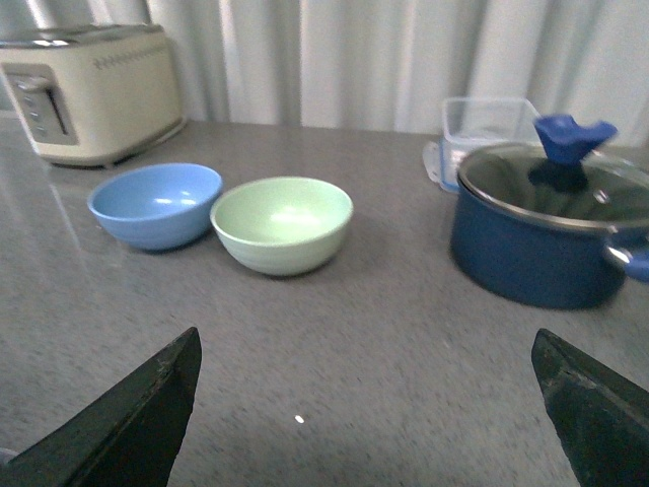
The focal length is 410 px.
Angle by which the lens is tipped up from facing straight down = 57 deg
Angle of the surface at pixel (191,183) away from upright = 23 deg
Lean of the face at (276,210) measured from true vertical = 29 deg
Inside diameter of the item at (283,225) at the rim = 12 cm
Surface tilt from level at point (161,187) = 64 deg
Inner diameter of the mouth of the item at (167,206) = 13 cm
